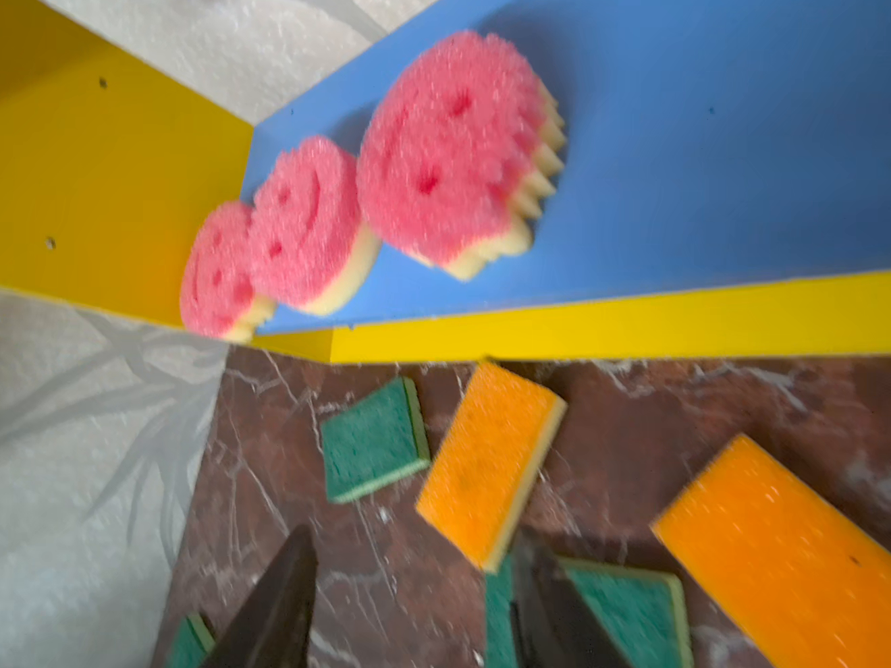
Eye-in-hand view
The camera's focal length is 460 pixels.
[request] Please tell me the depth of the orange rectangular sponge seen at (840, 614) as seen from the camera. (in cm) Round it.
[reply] around 20 cm
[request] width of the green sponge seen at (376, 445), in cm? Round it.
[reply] around 7 cm
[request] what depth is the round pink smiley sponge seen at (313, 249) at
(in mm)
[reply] around 258 mm
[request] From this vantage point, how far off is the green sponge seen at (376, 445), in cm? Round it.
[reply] around 41 cm
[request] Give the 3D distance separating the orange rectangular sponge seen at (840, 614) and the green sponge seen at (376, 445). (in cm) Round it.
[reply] around 30 cm
